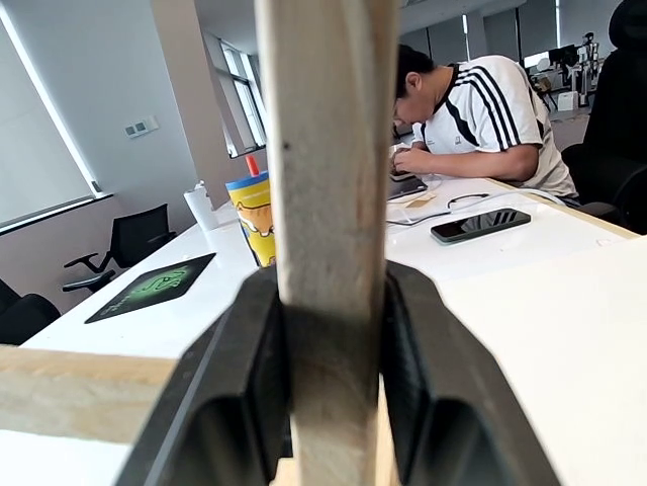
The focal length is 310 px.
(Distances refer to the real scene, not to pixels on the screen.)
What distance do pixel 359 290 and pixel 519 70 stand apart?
3.474 ft

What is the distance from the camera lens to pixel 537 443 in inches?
1.82

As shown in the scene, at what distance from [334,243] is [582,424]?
0.272 meters

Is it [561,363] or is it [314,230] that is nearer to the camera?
[314,230]

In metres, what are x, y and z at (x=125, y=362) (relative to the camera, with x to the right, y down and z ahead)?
(-0.067, 0.034, 0.101)

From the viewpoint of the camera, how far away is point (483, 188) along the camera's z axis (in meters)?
0.793

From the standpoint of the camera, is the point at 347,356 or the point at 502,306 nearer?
the point at 347,356

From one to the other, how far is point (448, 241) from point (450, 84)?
0.668 m

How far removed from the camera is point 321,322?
0.069 metres

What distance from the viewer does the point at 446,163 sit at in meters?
0.953

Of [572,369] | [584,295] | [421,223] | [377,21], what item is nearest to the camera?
[377,21]

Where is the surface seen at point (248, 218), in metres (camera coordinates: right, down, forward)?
(-0.148, -0.072, 0.558)

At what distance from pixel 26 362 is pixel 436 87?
113.5cm

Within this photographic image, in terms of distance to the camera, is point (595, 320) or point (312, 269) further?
point (595, 320)

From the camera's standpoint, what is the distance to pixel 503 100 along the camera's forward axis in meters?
0.826

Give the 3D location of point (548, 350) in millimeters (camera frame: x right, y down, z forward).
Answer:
(205, 87, 289)

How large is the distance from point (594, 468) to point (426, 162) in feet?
3.055

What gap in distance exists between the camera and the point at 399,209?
828 mm

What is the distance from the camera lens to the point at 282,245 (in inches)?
2.58

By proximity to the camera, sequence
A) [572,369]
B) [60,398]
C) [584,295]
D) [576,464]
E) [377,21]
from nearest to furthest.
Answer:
[377,21], [60,398], [576,464], [572,369], [584,295]

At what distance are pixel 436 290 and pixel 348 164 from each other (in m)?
0.035

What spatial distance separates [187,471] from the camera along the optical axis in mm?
49

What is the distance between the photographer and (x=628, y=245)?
15.60 inches
